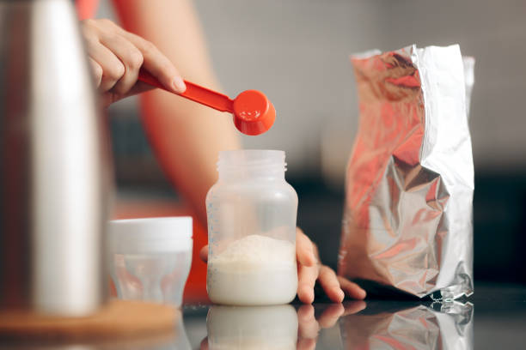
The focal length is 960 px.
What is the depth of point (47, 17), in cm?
55.5
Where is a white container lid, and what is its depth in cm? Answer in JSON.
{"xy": [150, 235], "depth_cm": 69.6}
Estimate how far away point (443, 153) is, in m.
0.777
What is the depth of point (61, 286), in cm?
54.4
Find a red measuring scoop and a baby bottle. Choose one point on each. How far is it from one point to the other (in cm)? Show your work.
Red measuring scoop: at (240, 107), depth ≈ 72.8 cm
Baby bottle: at (251, 231), depth ≈ 75.0 cm
Difference across the image ≈ 9.5 cm
Depth difference = 75.0 − 72.8 = 2.2 cm
Total distance = √(difference across the image² + depth difference²) = √(9.5² + 2.2²) = 9.8 cm
